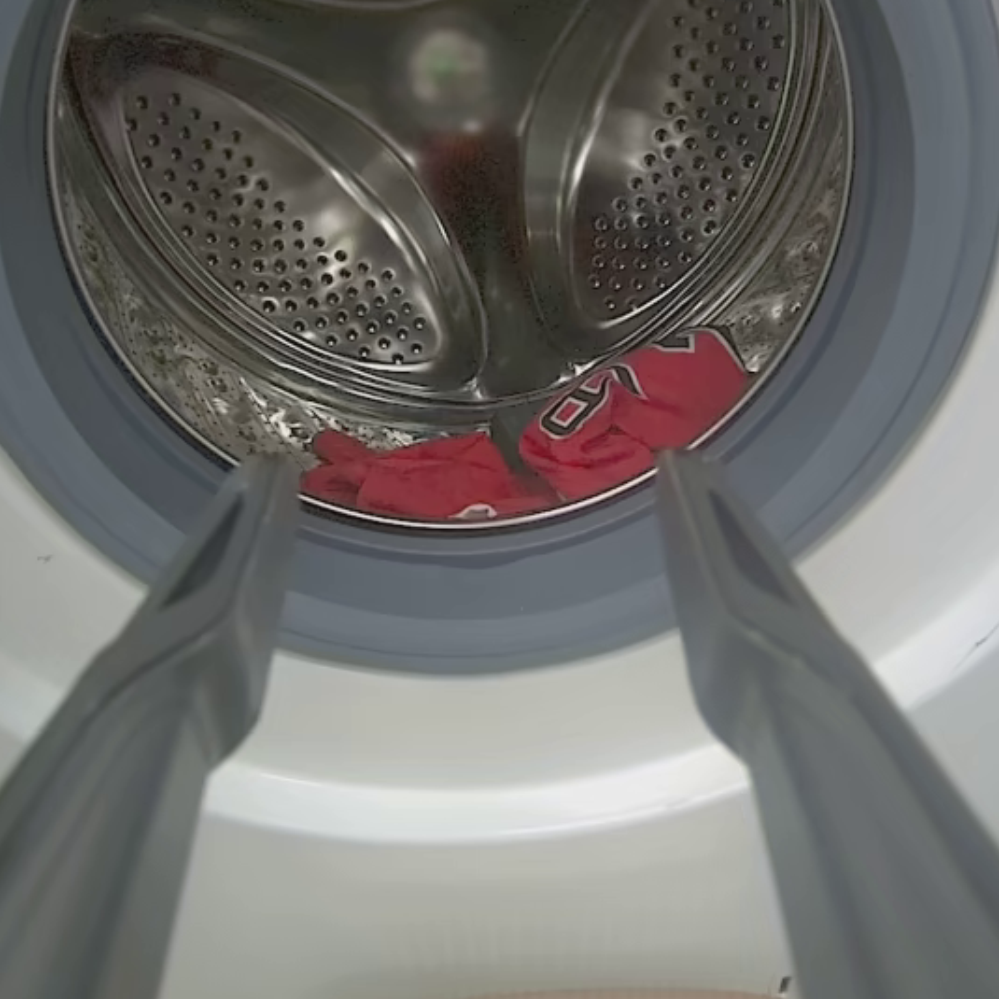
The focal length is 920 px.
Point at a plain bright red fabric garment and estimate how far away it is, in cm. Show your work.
Pixel: (661, 391)
Opposite edges: (536, 473), (733, 349)
Span in the image = √((733 − 536)² + (473 − 349)²) = 233 px
Real span ≈ 12.5 cm
Depth = focal length × real span ÷ span in the image = 920 × 12.5 ÷ 233 = 49.4 cm
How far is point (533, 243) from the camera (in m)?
0.694
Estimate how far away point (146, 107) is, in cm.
64.6
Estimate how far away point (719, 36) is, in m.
0.635
